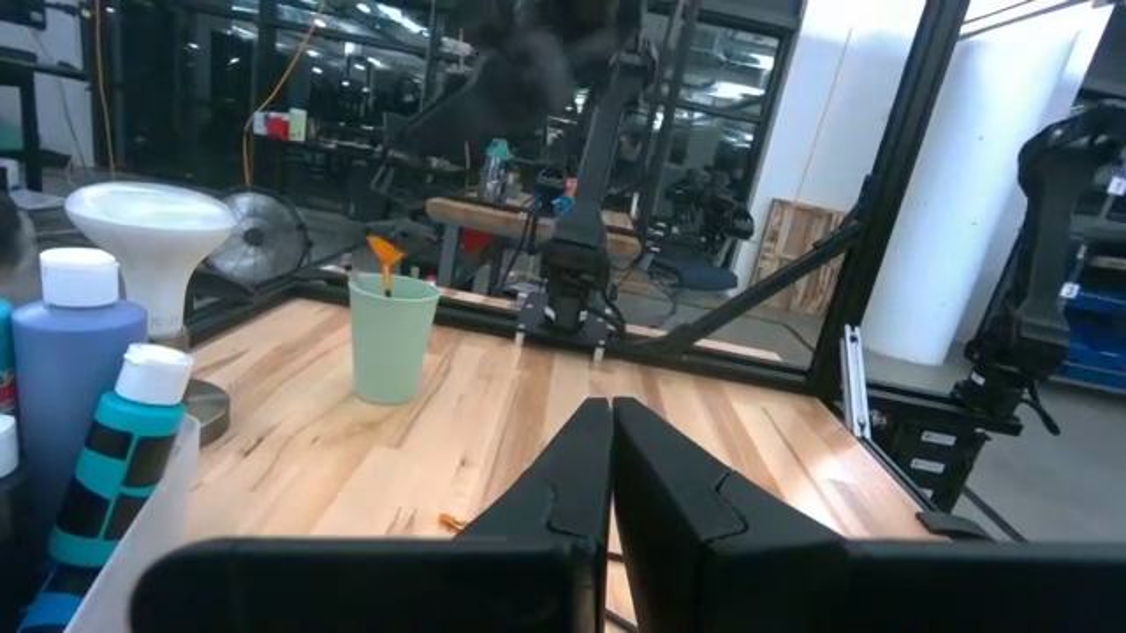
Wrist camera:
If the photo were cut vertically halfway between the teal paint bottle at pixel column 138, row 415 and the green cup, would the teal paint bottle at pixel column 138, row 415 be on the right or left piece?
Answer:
left
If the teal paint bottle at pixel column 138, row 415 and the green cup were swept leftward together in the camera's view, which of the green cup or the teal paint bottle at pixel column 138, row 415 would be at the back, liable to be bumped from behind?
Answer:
the green cup
